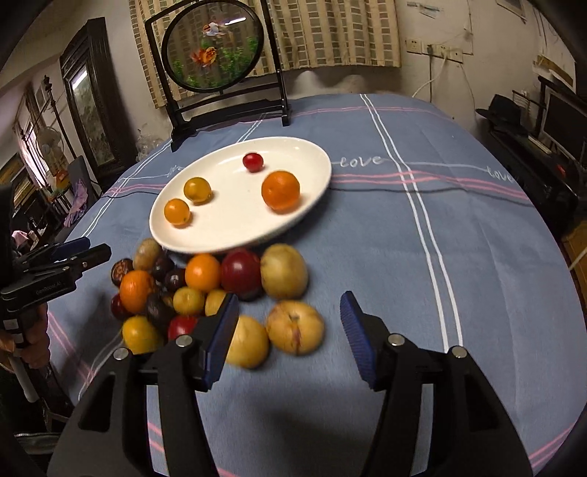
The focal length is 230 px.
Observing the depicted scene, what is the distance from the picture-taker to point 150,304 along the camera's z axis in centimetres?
16.4

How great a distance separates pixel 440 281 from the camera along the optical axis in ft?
0.543

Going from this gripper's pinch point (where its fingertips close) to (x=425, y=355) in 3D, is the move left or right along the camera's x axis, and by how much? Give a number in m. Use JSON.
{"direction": "right", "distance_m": 0.050}

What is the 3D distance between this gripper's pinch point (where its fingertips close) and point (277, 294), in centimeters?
4.2

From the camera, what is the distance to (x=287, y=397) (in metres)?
0.130

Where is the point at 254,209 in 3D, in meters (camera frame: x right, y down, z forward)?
(-0.045, -0.037, 0.276)

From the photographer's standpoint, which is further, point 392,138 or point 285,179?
point 392,138

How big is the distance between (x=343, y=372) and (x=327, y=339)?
30 mm

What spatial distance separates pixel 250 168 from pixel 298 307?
0.817 ft

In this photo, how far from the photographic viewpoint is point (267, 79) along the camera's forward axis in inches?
36.99

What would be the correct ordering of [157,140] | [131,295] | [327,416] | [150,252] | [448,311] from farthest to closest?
[157,140] > [150,252] > [131,295] > [448,311] > [327,416]

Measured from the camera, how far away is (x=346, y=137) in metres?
0.381

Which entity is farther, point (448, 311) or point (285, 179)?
point (285, 179)

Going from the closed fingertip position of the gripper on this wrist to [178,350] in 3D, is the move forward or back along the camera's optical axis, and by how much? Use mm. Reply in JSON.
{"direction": "back", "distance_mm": 62}

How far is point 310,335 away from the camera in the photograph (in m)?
0.139

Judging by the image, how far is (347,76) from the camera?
3.003 feet

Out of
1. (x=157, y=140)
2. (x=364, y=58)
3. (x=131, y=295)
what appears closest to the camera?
(x=131, y=295)

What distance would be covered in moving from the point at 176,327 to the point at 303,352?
0.312 ft

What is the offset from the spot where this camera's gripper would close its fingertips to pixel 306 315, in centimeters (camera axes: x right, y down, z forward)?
(1.0, 1.5, 2.0)

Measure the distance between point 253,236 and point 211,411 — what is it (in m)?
0.153

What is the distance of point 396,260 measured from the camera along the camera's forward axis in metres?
0.193

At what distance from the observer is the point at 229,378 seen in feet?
0.475

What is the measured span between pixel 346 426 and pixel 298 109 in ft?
2.263

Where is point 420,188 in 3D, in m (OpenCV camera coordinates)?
(0.164, -0.065, 0.247)

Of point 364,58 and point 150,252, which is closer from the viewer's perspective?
point 150,252

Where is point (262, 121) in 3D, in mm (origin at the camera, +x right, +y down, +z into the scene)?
(-80, -335, 573)

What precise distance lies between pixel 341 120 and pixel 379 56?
27.74 inches
